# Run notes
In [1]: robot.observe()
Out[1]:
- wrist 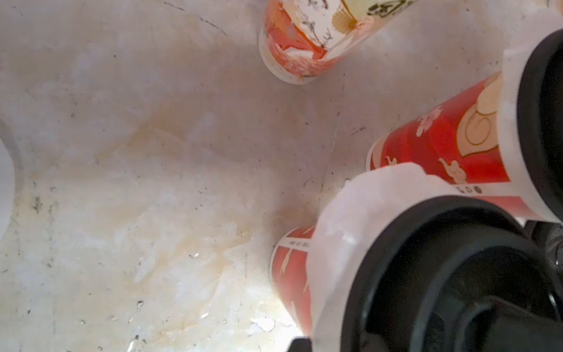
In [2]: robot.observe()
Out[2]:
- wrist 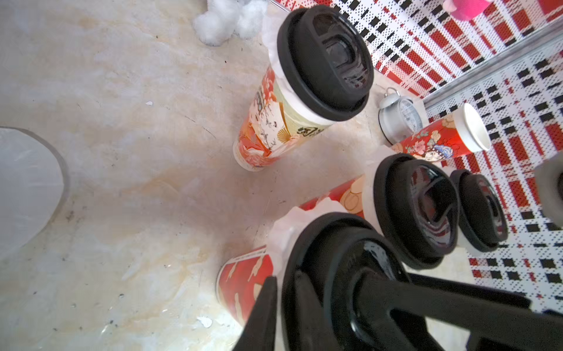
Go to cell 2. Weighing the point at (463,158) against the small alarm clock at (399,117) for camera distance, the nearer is the small alarm clock at (399,117).
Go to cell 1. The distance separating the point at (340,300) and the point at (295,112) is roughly 202 millimeters.
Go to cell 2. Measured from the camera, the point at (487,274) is 572 millimeters away.
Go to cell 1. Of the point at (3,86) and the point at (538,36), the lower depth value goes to the point at (538,36).
